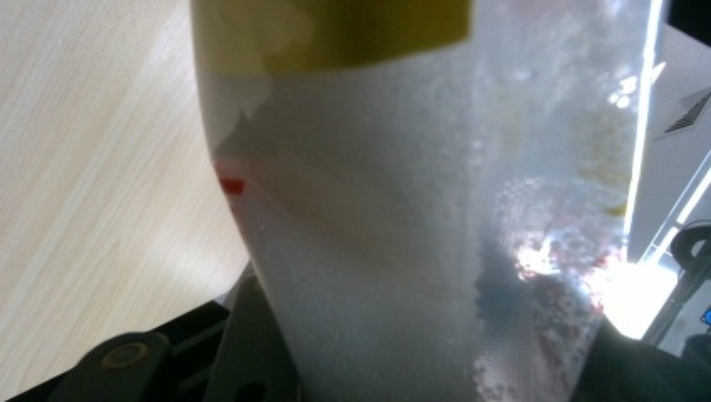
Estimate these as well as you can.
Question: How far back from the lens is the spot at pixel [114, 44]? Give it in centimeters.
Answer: approximately 19.1 cm

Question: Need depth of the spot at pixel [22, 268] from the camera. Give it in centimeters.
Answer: approximately 21.7 cm

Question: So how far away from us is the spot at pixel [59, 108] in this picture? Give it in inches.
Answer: approximately 7.2 in

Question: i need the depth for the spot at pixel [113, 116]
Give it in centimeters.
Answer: approximately 21.6 cm

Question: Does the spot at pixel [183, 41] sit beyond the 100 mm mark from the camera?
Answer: yes

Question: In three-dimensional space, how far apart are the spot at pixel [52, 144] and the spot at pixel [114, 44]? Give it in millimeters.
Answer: approximately 62 mm

